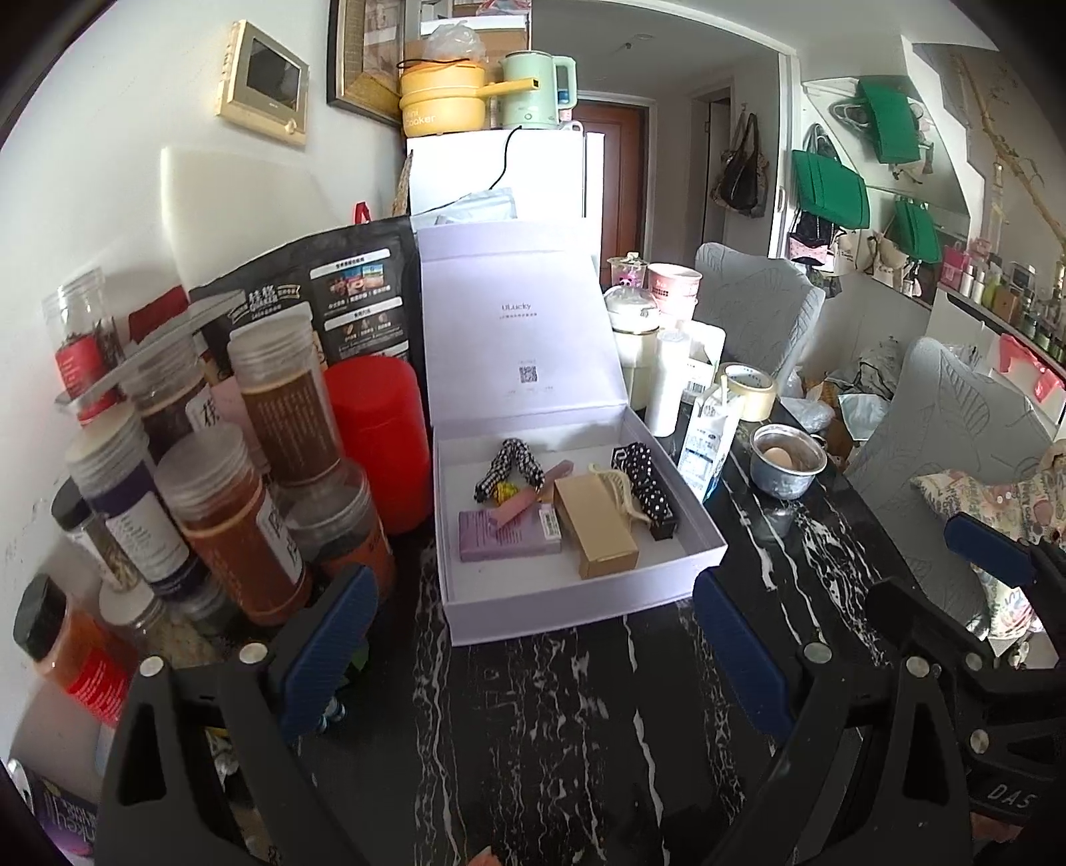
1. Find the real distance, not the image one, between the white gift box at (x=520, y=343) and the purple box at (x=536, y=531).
21.9 centimetres
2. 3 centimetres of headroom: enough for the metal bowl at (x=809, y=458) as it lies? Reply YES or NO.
NO
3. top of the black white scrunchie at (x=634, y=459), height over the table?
5.7 centimetres
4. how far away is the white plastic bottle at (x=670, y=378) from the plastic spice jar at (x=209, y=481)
46.0 centimetres
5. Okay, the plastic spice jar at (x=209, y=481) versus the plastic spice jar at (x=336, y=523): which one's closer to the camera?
the plastic spice jar at (x=209, y=481)
